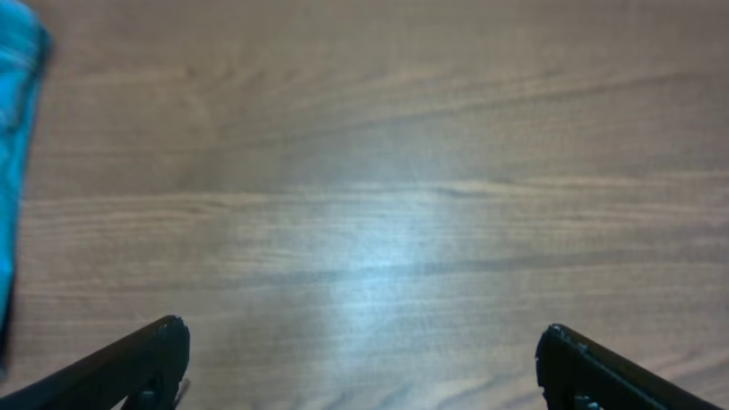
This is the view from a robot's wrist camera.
> How far past the fingertips, in the pointing direction, is the blue cloth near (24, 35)?
Close to 0.242 meters.
> Up or down in the image to point at the blue cloth?
Shift up, then it points at the blue cloth.
> Looking at the gripper, is the blue cloth off to its left or its right?
Should be left.
